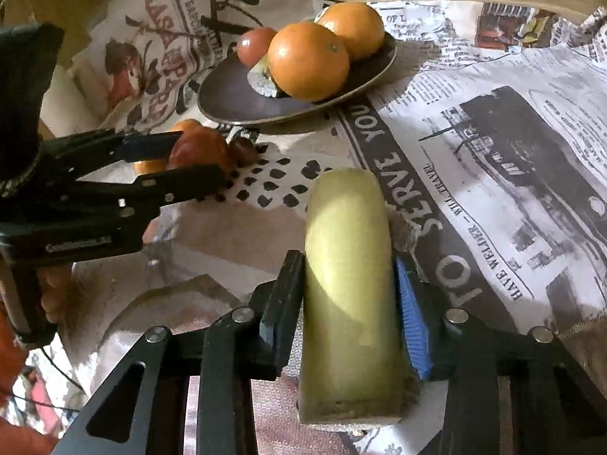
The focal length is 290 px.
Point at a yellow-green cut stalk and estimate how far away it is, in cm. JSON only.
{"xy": [350, 302], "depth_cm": 9.3}
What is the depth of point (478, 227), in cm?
13.5
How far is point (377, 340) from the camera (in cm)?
8.5
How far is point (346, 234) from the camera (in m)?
0.110
